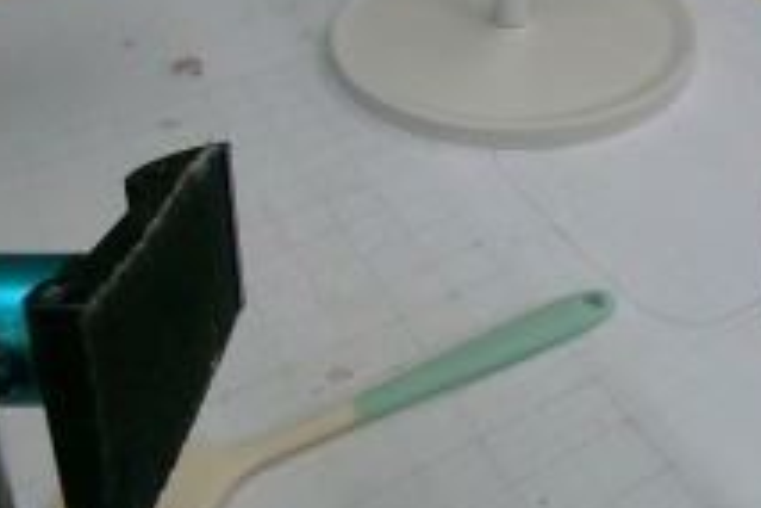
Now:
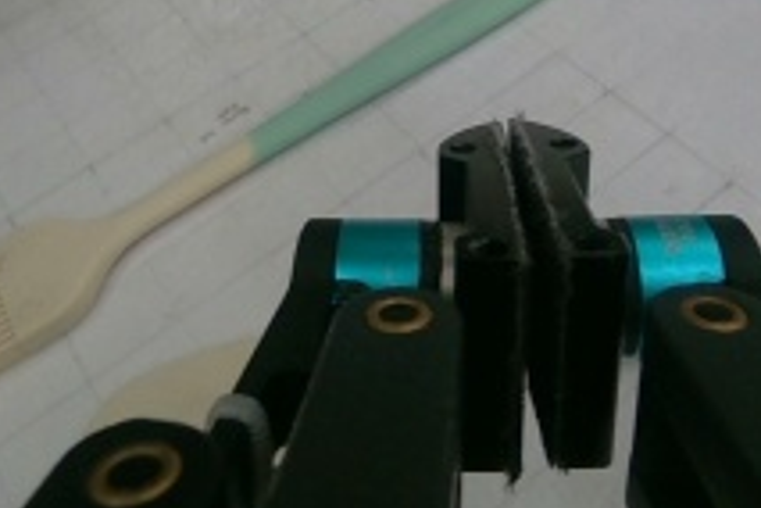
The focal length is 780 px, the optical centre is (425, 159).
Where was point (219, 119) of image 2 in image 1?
[328, 378]
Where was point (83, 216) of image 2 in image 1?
[215, 438]
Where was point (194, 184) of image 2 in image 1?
[305, 432]
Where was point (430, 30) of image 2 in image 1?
[500, 340]
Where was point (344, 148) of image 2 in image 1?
[421, 424]
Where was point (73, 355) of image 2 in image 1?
out of view
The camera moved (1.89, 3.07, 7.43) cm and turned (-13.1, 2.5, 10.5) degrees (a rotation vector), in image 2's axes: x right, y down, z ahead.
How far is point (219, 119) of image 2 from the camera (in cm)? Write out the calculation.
In image 1: (328, 378)
Lens distortion: small
Corrected for the turn = (328, 378) rotated by (13.1, -2.5, -10.5) degrees = (322, 212)
Disparity in x = 322 - 219 = 103 px
Pixels from centre = 322 - 425 = -103 px
Depth = (focal length * move right - pixels from centre * move ahead) / disparity = (780 * 1.89 - (-103) * 7.43) / 103 = (1474.2 - (-765.29)) / 103 = 2239.49 / 103 = 21.7 cm
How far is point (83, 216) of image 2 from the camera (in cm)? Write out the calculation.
In image 1: (215, 438)
Lens distortion: small
Corrected for the turn = (215, 438) rotated by (13.1, -2.5, -10.5) degrees = (228, 286)
Disparity in x = 228 - 83 = 145 px
Pixels from centre = 228 - 425 = -197 px
Depth = (focal length * move right - pixels from centre * move ahead) / disparity = (780 * 1.89 - (-197) * 7.43) / 145 = (1474.2 - (-1463.71)) / 145 = 2937.91 / 145 = 20.3 cm
